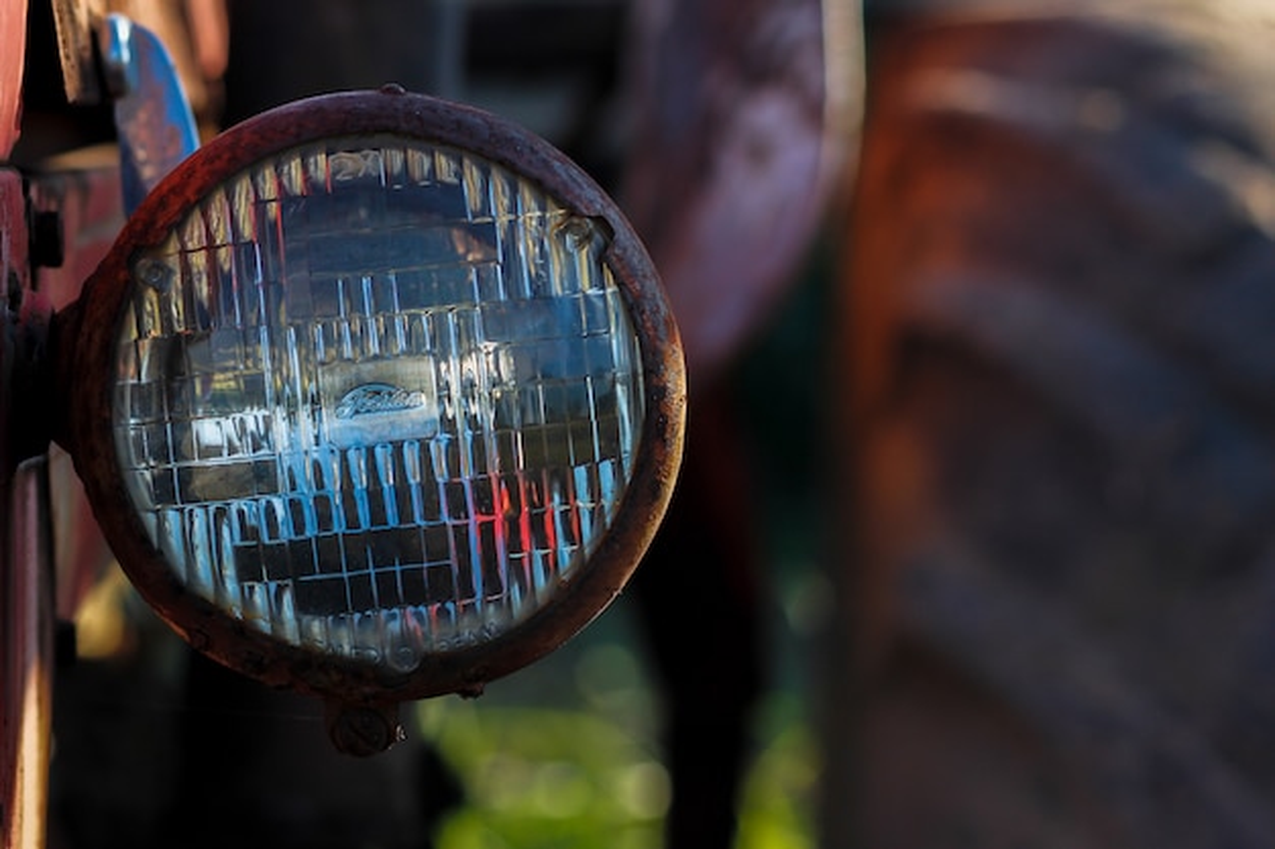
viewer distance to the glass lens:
655 mm
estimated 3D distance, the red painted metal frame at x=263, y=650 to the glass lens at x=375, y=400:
68 mm
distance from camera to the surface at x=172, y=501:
657 mm
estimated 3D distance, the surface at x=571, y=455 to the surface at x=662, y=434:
24 mm
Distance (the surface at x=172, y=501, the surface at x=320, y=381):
48 mm
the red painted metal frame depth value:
653 mm
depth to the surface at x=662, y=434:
657 mm
